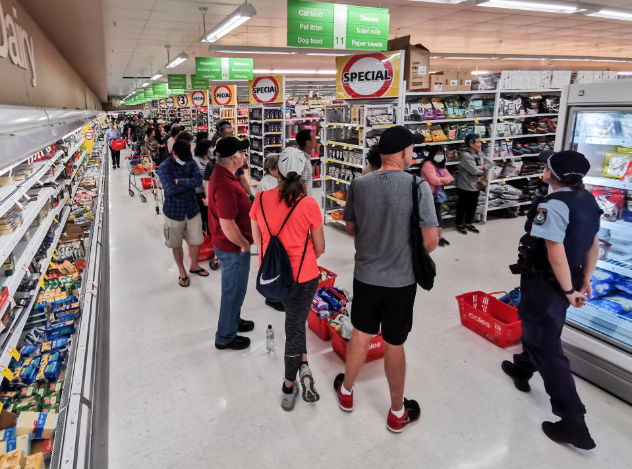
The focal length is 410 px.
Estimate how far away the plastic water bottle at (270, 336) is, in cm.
359.2
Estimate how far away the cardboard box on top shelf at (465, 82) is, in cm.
685.9
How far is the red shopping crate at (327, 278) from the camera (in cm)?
439.8
